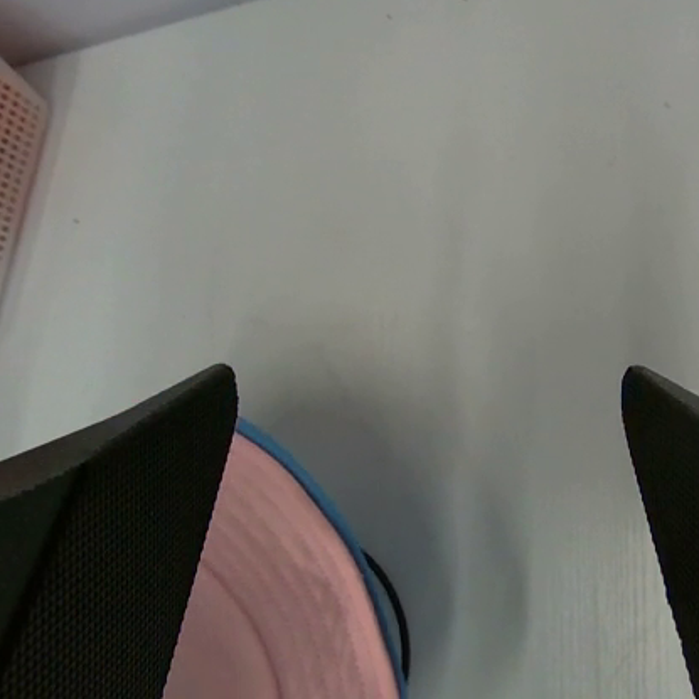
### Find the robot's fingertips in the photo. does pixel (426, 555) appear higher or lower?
lower

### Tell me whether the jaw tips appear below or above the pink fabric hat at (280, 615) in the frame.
above

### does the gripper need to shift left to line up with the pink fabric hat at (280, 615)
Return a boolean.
true

